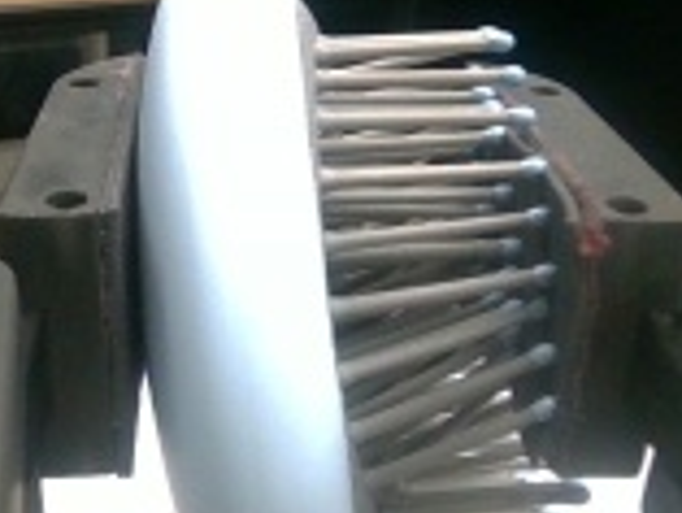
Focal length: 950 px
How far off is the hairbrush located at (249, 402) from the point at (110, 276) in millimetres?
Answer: 17 millimetres
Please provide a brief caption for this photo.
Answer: A white hairbrush between gripper jaws
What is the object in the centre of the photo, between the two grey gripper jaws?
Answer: A hairbrush
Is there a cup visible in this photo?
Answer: No, there is not.
